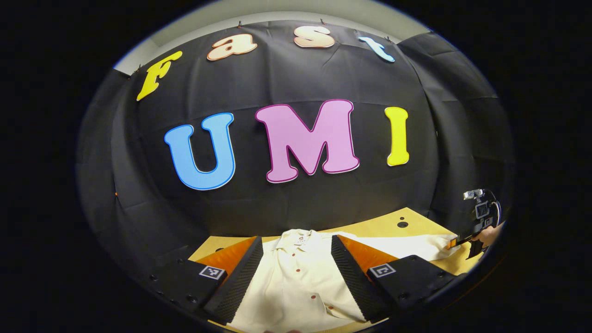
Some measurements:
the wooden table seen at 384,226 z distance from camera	21.0 inches
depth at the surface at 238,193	21.8 inches
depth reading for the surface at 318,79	17.4 inches
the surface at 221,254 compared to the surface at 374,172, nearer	the surface at 221,254
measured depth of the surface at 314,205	23.2 inches
